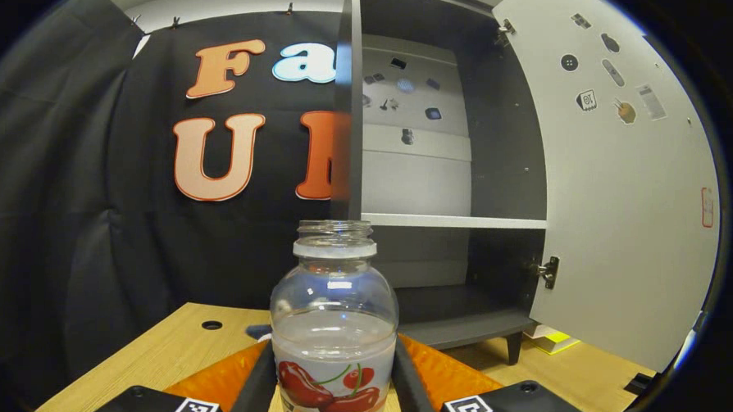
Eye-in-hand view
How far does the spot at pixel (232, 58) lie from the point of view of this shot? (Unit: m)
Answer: Looks like 0.744 metres.
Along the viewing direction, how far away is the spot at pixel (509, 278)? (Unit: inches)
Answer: Maybe 18.9 inches.
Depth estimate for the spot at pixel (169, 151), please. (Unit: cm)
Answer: I'd estimate 68.2 centimetres.
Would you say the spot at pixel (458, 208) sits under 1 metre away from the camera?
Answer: Yes.
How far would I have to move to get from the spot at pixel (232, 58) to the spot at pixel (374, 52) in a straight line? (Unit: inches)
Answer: The distance is about 21.2 inches.
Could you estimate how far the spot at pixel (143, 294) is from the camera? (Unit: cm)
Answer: Looks like 60.3 centimetres.
